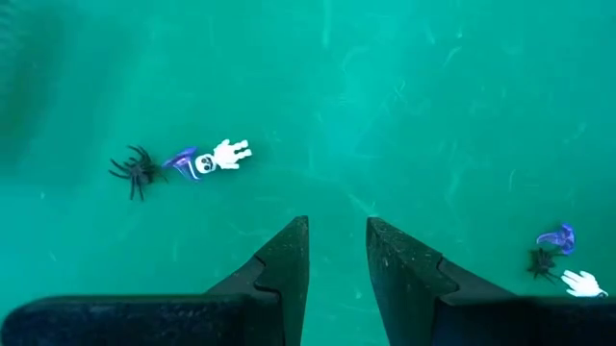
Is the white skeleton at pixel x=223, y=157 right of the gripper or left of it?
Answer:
Left, I think.
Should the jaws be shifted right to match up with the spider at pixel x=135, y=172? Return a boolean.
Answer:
False
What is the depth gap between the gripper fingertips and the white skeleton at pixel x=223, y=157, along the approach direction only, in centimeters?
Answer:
That'd be 9.2 cm.
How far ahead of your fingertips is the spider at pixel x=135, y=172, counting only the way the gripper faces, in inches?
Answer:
Around 3.5 in to go.
